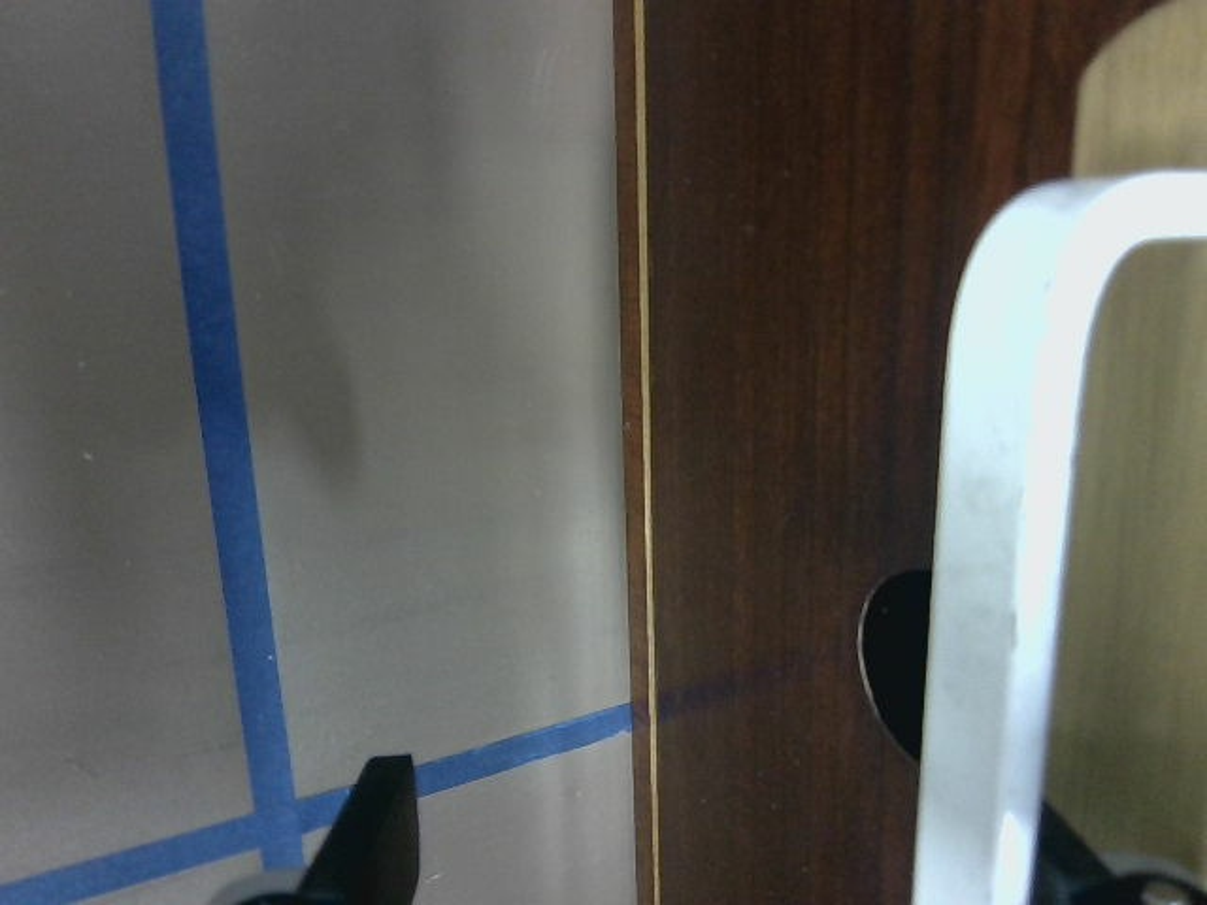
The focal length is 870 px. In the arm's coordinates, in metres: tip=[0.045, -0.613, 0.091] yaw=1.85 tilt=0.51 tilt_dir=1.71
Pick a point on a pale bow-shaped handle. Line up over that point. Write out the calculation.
Pale bow-shaped handle: pixel (991, 568)
Where the gripper would land: (490, 612)
Error right in the image: about 0.004 m
Error up in the image: about 0.055 m
Image right, in the arm's axes = (cos(yaw), sin(yaw)) = (cos(1.85), sin(1.85)) = (-0.276, 0.961)
Image up, in the arm's axes = (-sin(yaw), cos(yaw)) = (-0.961, -0.276)
Move = error right * image right + error up * image up = 0.004 * (-0.276, 0.961) + 0.055 * (-0.961, -0.276) = (-0.054, -0.011) m
Target = tip + move = (0.045, -0.613) + (-0.054, -0.011) = (-0.009, -0.624) m
Distance to move = sqrt((-0.054)^2 + (-0.011)^2) = 0.055 m
Lined up already (within 0.02 m)? 0.055 >= 0.02, so no
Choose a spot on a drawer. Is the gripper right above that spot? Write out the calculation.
Drawer: pixel (811, 378)
Where the gripper would land: (490, 612)
Error right in the image: about 0.039 m
Error up in the image: about 0.069 m
Image right, in the arm's axes = (cos(yaw), sin(yaw)) = (cos(1.85), sin(1.85)) = (-0.276, 0.961)
Image up, in the arm's axes = (-sin(yaw), cos(yaw)) = (-0.961, -0.276)
Move = error right * image right + error up * image up = 0.039 * (-0.276, 0.961) + 0.069 * (-0.961, -0.276) = (-0.077, 0.018) m
Target = tip + move = (0.045, -0.613) + (-0.077, 0.018) = (-0.032, -0.595) m
Distance to move = sqrt((-0.077)^2 + 0.018^2) = 0.079 m
Lined up (within 0.02 m)? 0.079 >= 0.02, so no
